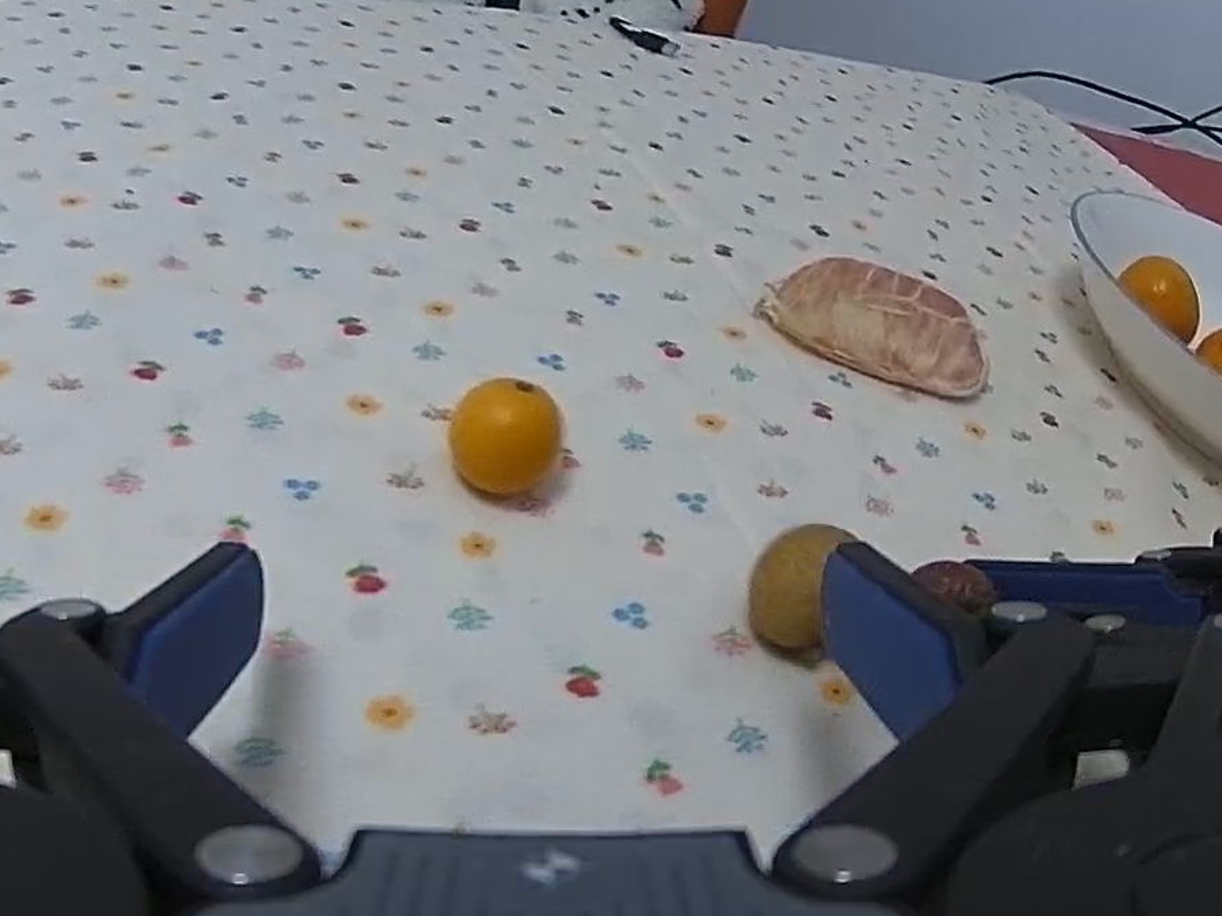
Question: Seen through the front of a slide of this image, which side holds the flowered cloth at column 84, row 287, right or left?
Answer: Left.

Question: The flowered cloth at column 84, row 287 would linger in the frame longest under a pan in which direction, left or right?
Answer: Left.

